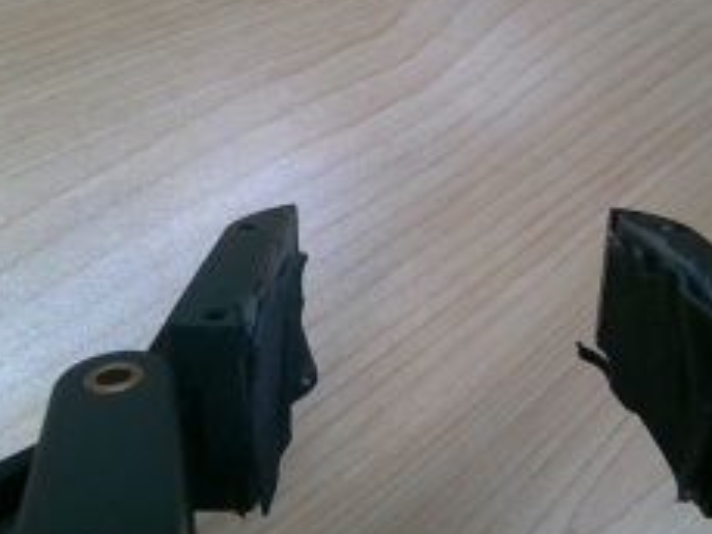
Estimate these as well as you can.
farther from lens, the surface at (150, 380) or the surface at (324, 100) = surface at (324, 100)
camera-to-wooden table @ (194, 32) distance (millimeters) = 163
the surface at (620, 69) camera depth (millimeters) = 198
